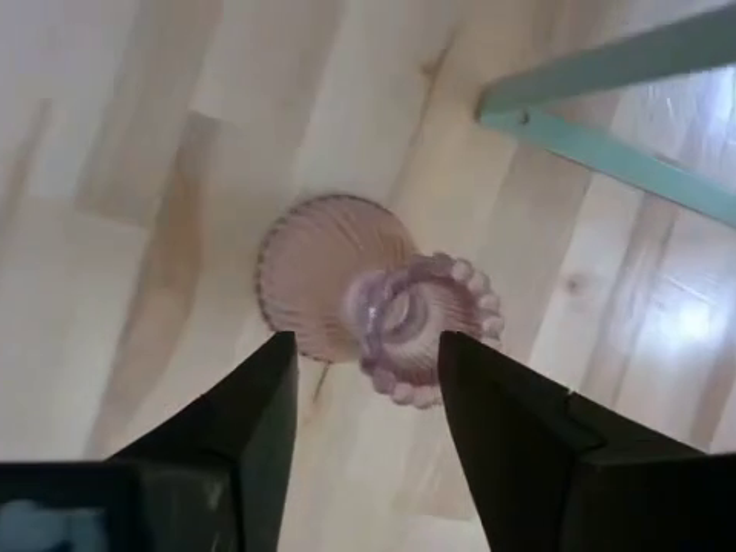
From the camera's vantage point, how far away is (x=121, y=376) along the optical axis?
0.182 meters

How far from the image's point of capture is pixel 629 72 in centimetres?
15.2

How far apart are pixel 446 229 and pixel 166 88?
0.407ft

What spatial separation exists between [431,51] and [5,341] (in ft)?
0.642

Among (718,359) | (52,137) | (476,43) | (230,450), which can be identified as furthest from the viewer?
(718,359)

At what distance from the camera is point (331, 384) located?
21.1cm

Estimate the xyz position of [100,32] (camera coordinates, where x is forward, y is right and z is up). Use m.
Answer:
(0.165, -0.093, 0.084)

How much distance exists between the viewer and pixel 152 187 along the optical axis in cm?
17.7

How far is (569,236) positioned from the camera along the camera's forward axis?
238 millimetres

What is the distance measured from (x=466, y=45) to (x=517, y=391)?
0.568 ft

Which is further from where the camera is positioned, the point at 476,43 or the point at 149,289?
the point at 476,43

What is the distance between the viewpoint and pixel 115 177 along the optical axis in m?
0.173

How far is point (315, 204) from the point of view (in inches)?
7.74

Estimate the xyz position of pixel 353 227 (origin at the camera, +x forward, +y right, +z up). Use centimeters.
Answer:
(20.3, -0.6, 2.0)

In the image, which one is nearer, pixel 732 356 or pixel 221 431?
pixel 221 431

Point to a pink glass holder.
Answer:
(373,299)

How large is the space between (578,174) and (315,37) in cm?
13.3

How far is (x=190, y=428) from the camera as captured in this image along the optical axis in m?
0.063
